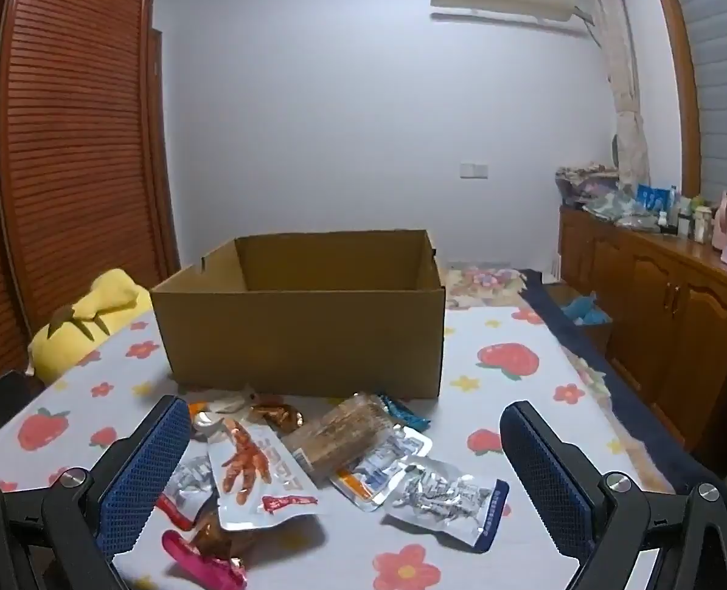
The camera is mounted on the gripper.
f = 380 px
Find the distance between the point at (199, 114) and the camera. 6.7 ft
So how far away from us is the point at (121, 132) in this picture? 3.4 ft
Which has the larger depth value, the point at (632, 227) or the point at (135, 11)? the point at (632, 227)
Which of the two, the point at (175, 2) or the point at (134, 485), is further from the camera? the point at (175, 2)
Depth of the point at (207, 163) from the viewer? 7.1 ft
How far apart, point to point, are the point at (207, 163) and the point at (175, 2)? 4.2 ft
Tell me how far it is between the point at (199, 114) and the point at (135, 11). 3.7 ft
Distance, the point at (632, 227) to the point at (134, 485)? 6.1 ft
